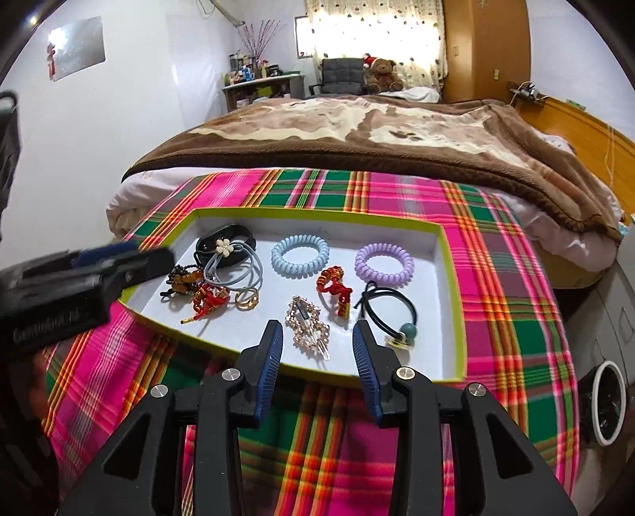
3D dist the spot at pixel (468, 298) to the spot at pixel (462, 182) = 34.9 cm
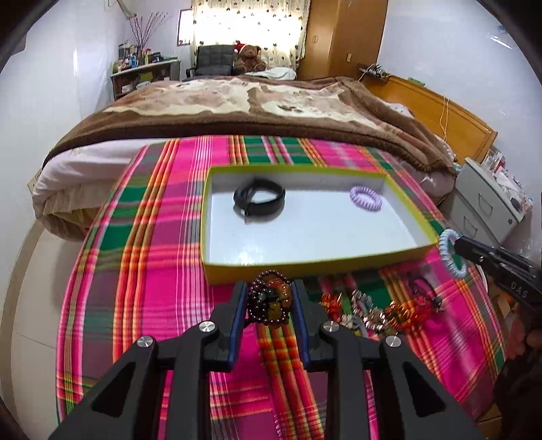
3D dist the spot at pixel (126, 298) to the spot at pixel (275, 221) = 17.8 cm
